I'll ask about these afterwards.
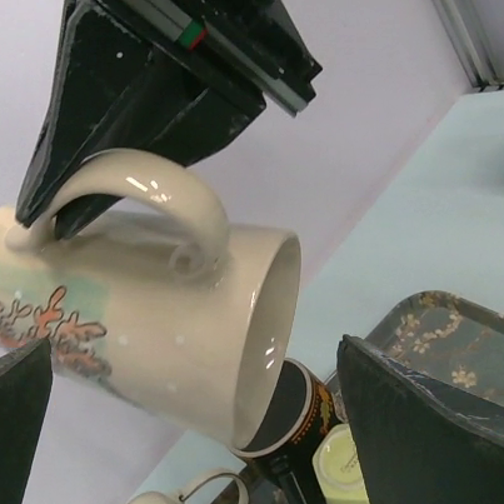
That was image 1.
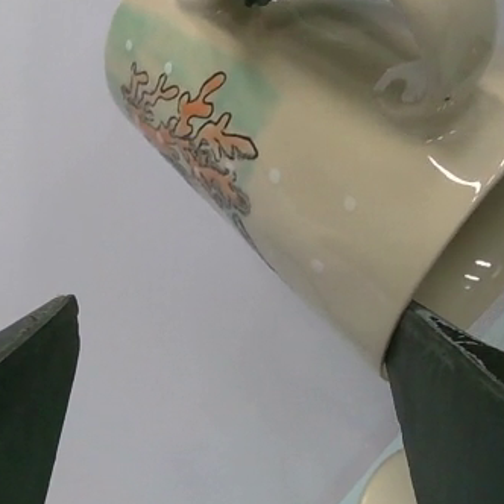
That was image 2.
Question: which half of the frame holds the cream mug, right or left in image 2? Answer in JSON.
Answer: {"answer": "right"}

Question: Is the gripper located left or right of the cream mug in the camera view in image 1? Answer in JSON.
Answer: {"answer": "right"}

